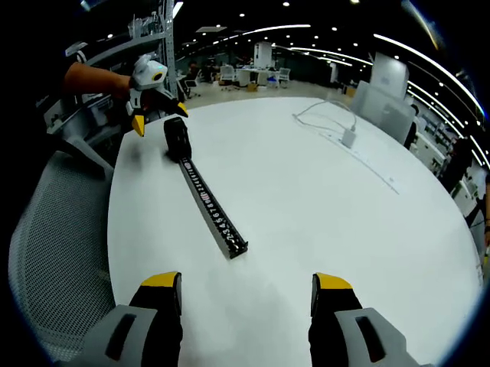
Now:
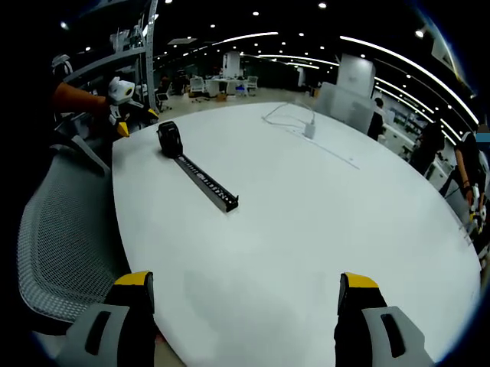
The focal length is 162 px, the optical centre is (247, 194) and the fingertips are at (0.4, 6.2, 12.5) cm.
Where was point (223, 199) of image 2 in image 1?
[228, 241]
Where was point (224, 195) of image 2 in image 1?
[231, 234]
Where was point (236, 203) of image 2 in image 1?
[245, 249]
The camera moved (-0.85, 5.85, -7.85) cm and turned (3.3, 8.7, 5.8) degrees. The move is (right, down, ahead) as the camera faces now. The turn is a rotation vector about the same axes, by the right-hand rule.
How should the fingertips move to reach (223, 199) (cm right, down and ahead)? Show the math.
Same point in image 1: (228, 241)
Lens distortion: small
Without the rotation = (228, 241) rotated by (-3.3, -8.7, -5.8) degrees = (207, 256)
Parallax in y = 256 - 199 = 57 px
Pixels from centre = 256 - 194 = 62 px
Depth = (focal length * move down - pixels from centre * move ahead) / parallax = (162 * 5.85 - 62 * (-7.85)) / 57 = (947.7 - (-486.7)) / 57 = 1434.4 / 57 = 25.2 cm
Right of the camera = (x - centre x) * depth / focal length = (223 - 247) * 25.2 / 162 = -3.7 cm
Down from the camera = (y - centre y) * depth / focal length = (199 - 194) * 25.2 / 162 = 0.8 cm
Offset = (right, down, depth) - fingertips = (-3.7, 0.8, 25.2) - (0.4, 6.2, 12.5) = (-4.1, -5.4, 12.7) cm
Would closing now pinch that exact spot? no
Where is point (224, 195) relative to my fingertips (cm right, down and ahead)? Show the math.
Same point in image 1: (231, 234)
Lens distortion: small
Without the rotation = (231, 234) rotated by (-3.3, -8.7, -5.8) degrees = (210, 248)
Parallax in y = 248 - 195 = 53 px
Pixels from centre = 248 - 194 = 54 px
Depth = (focal length * move down - pixels from centre * move ahead) / parallax = (162 * 5.85 - 54 * (-7.85)) / 53 = (947.7 - (-423.9)) / 53 = 1371.6 / 53 = 25.9 cm
Right of the camera = (x - centre x) * depth / focal length = (224 - 247) * 25.9 / 162 = -3.7 cm
Down from the camera = (y - centre y) * depth / focal length = (195 - 194) * 25.9 / 162 = 0.2 cm
Offset = (right, down, depth) - fingertips = (-3.7, 0.2, 25.9) - (0.4, 6.2, 12.5) = (-4.1, -6.0, 13.4) cm
Would closing now pinch that exact spot? no
